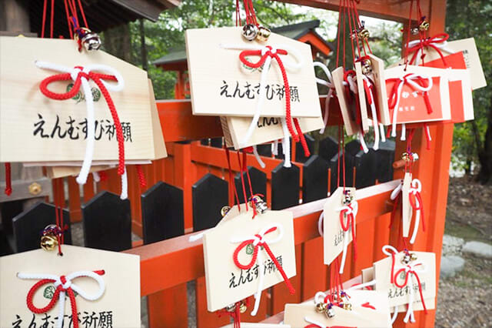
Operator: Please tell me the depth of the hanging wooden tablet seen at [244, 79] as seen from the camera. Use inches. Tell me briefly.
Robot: It's roughly 22.9 in from the lens.
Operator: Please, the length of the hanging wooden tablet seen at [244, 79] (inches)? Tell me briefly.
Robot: Best guess, 6.0 in.
